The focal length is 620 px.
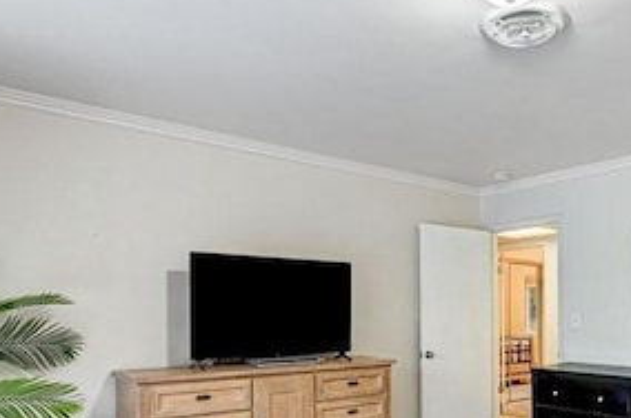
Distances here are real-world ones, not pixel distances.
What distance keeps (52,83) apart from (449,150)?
2.31 metres

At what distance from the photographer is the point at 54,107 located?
3.88 m

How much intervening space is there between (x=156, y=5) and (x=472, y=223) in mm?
3576

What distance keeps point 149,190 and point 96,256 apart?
51cm

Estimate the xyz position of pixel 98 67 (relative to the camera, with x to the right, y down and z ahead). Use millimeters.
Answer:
(-940, -612, 3344)

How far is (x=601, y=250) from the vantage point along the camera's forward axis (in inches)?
173

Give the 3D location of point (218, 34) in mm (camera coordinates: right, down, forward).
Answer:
(-349, -685, 2861)

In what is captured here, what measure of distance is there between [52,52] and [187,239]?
1.35 m

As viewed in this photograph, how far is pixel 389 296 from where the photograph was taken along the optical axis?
494 centimetres

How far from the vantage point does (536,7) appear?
2.28 m

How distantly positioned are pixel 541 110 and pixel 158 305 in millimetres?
2541

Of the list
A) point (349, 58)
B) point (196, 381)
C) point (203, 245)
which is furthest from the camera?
point (203, 245)

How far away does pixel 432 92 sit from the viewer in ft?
10.8

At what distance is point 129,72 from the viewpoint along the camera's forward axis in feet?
11.1

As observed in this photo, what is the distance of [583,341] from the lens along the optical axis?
4428mm

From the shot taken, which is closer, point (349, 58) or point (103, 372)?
point (349, 58)

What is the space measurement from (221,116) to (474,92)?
1516 mm

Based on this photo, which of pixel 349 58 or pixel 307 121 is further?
pixel 307 121

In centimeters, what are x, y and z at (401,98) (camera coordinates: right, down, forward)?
(48, -57, 344)

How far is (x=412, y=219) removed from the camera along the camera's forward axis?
16.9ft

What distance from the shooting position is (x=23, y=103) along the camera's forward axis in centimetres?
380

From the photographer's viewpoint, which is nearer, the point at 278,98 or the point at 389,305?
the point at 278,98

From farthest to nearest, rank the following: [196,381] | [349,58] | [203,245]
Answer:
[203,245]
[196,381]
[349,58]
